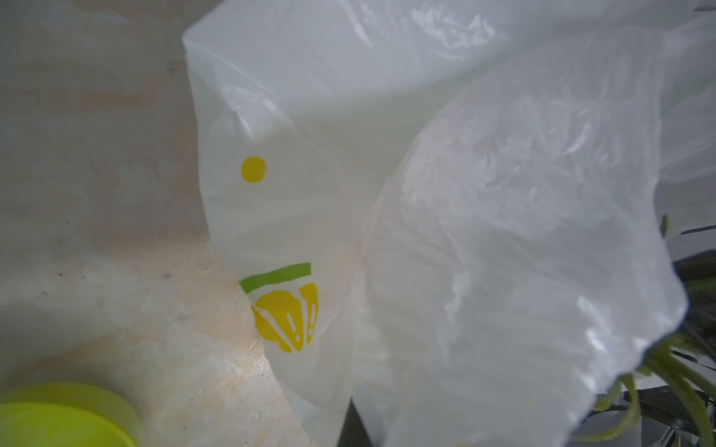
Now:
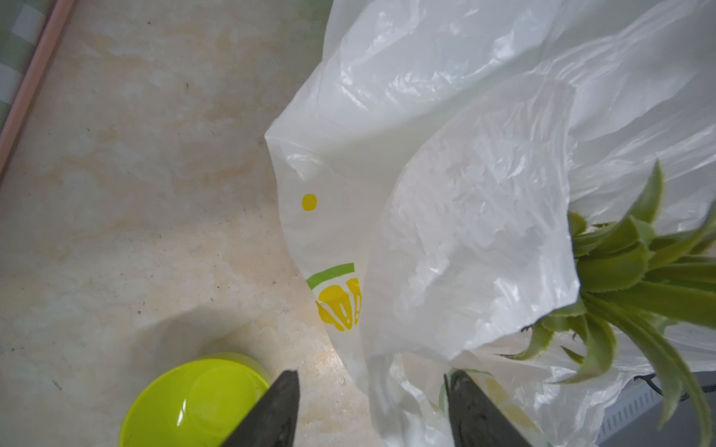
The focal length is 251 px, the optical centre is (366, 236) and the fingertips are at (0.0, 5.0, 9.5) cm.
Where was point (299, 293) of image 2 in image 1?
[207, 295]
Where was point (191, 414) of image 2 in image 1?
out of view
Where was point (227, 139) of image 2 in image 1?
[111, 45]
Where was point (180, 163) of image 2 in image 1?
[7, 57]
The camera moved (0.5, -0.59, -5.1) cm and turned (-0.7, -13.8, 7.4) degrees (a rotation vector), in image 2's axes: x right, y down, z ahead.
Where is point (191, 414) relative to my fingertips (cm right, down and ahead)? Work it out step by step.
Same point in image 1: out of view, so can't triangulate
Depth ≈ 22.6 cm
Right of the camera ≈ -15.9 cm
Down from the camera ≈ 15.0 cm
From the fingertips = (right, down, depth) - fingertips = (-15.9, 15.0, 22.6) - (0.0, 5.0, 9.5) = (-15.9, 10.0, 13.1) cm
If I closed now, would that point be between the fingertips? no
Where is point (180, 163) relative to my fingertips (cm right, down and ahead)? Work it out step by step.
Same point in image 1: (7, 57)
Lens distortion: small
With the camera's turn undone = (7, 57) rotated by (0.7, 13.8, -7.4) degrees = (131, 130)
Parallax in x = 131 - 180 = -49 px
Pixels from centre = 131 - 366 = -235 px
Depth = (focal length · move right - pixels from centre · move ahead) / parallax = (251 · 0.5 - (-235) · (-5.1)) / (-49) = (125.5 - 1198.5) / (-49) = -1073 / (-49) = 21.9 cm
Right of the camera ≈ -16.3 cm
Down from the camera ≈ -6.0 cm
From the fingertips = (right, down, depth) - fingertips = (-16.3, -6.0, 21.9) - (0.0, 5.0, 9.5) = (-16.3, -11.0, 12.4) cm
If I closed now, would that point be between the fingertips? no
